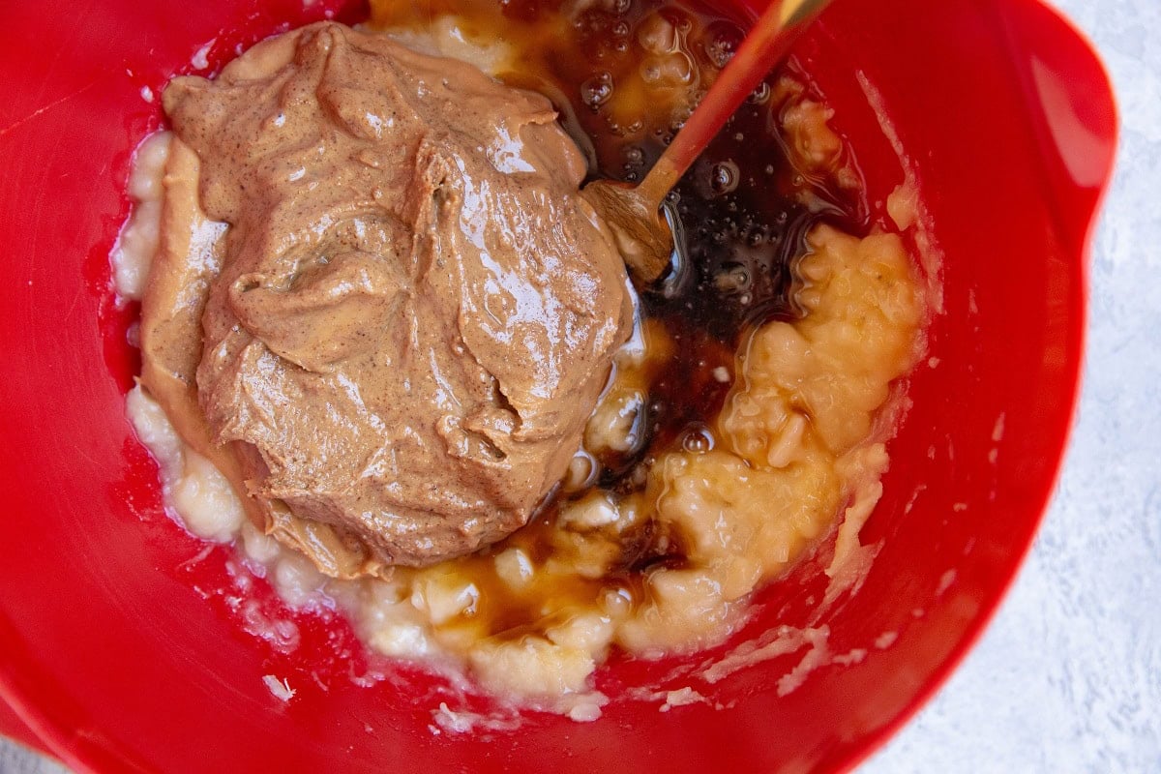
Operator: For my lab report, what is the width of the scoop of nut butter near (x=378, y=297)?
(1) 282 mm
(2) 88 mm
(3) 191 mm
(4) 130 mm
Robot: (2) 88 mm
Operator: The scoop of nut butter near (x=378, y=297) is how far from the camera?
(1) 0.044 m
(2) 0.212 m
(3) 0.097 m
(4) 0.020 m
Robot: (2) 0.212 m
